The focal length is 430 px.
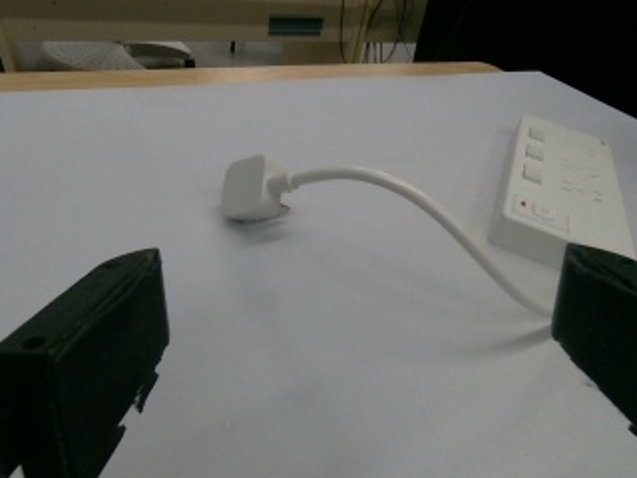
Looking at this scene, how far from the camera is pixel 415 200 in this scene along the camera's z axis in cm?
20.3

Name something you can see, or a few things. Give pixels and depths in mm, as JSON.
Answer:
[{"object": "plug", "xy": [247, 190], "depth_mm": 253}]

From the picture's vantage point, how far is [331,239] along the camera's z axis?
27.4cm

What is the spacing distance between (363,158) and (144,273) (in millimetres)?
300

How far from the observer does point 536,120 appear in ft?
1.418

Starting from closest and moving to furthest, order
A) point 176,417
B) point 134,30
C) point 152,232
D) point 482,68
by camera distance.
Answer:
point 176,417 < point 152,232 < point 482,68 < point 134,30

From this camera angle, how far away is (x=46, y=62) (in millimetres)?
1665

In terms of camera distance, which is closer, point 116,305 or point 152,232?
point 116,305

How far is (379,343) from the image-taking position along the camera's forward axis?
0.714 ft

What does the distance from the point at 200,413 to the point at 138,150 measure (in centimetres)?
21.3

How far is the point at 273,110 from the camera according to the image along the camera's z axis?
0.406 metres

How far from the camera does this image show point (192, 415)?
174 millimetres

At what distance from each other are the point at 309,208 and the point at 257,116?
5.49 inches

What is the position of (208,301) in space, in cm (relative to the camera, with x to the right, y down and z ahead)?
(-5.6, 3.2, 22.0)

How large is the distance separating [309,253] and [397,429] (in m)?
0.112

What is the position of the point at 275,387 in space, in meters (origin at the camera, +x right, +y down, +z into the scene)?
(-0.019, 0.065, 0.190)

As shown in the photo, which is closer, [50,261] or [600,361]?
[600,361]

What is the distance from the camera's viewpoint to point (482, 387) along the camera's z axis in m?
0.207
